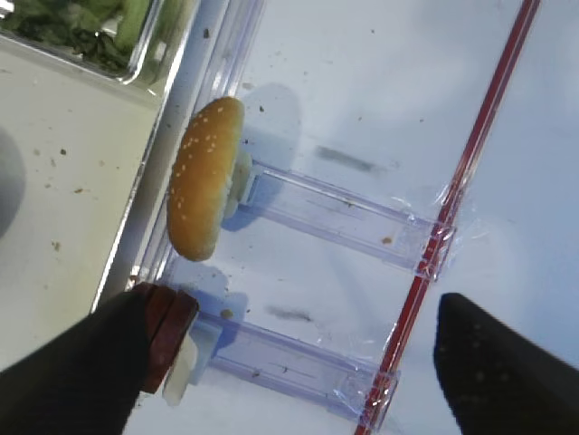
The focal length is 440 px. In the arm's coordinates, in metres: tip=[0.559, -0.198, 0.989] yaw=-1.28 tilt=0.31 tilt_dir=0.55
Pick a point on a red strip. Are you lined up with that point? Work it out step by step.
Red strip: pixel (471, 154)
Where the gripper would land: (310, 233)
Offset right in the picture ~ 0.104 m
Offset up in the picture ~ 0.052 m
Picture right, in the arm's axes = (cos(yaw), sin(yaw)) = (cos(-1.28), sin(-1.28)) = (0.287, -0.958)
Picture up, in the arm's axes = (-sin(yaw), cos(yaw)) = (0.958, 0.287)
Move = offset right * picture right + offset up * picture up = 0.104 * (0.287, -0.958) + 0.052 * (0.958, 0.287) = (0.080, -0.085) m
Target = tip + move = (0.559, -0.198) + (0.080, -0.085) = (0.639, -0.283) m
Distance to move = sqrt(0.080**2 + (-0.085)**2) = 0.117 m
Lined up (within 0.02 m)? 0.117 >= 0.02, so no
